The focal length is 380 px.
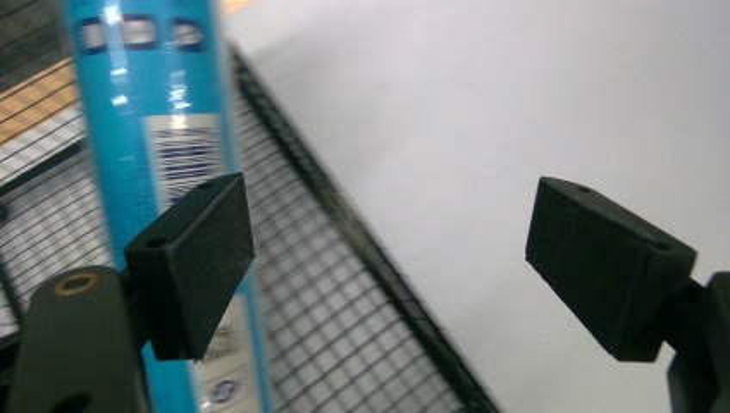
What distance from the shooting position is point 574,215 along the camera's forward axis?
0.287 feet

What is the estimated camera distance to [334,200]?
9.99 inches

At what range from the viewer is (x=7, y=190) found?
0.855 ft

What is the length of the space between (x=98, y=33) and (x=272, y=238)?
14.7 centimetres

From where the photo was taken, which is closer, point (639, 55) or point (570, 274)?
point (570, 274)

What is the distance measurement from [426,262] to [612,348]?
0.566 ft

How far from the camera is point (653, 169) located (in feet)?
0.869

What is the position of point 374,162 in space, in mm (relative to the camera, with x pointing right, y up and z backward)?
(6, 31, -265)

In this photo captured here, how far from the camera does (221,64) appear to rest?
0.491ft

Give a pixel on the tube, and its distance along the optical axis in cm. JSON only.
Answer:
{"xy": [143, 129], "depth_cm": 13.4}

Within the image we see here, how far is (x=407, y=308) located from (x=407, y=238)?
0.151ft

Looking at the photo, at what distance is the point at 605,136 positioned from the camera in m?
0.272

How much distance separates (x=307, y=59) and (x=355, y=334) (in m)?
0.204

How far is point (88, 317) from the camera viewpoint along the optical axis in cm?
6.0

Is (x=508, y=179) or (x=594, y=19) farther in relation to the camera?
(x=594, y=19)

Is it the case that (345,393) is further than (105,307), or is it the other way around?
(345,393)

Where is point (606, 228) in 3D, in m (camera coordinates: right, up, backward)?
(0.051, -0.004, -0.078)

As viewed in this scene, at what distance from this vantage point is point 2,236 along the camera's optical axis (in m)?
0.253
